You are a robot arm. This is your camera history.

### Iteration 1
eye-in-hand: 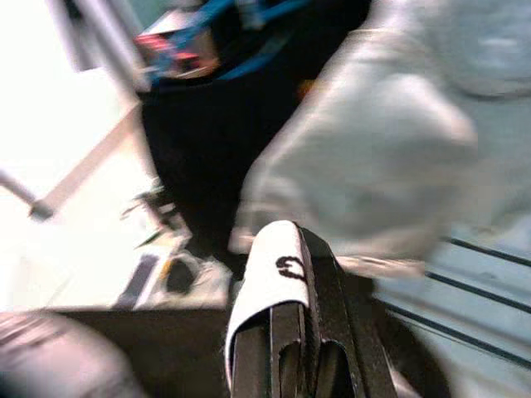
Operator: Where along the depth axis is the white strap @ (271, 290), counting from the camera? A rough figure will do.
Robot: Around 7 cm
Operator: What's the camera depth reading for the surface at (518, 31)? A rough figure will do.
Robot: Around 18 cm
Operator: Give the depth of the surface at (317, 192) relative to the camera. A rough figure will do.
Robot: Around 26 cm
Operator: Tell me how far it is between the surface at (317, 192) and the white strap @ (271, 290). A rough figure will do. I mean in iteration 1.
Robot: Around 19 cm

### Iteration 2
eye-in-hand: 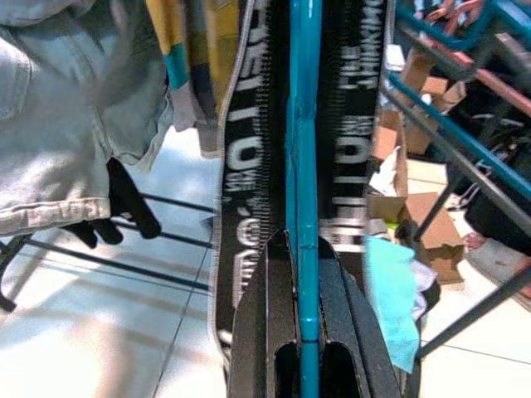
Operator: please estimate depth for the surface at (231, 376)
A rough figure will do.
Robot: Around 6 cm
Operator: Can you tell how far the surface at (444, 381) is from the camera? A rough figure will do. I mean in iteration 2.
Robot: Around 80 cm
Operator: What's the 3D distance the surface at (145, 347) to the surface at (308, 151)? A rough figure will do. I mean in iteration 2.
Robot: Around 88 cm
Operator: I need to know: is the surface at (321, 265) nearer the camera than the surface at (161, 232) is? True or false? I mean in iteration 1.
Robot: True
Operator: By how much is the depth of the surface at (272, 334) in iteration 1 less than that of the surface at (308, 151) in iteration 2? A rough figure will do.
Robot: 2 cm
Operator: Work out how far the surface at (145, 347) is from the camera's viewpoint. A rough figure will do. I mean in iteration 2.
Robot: Around 81 cm
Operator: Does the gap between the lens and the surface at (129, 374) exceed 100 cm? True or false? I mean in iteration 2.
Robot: False
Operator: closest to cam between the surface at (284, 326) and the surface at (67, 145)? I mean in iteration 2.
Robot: The surface at (284, 326)
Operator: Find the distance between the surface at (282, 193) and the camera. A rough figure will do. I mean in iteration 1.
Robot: Around 25 cm
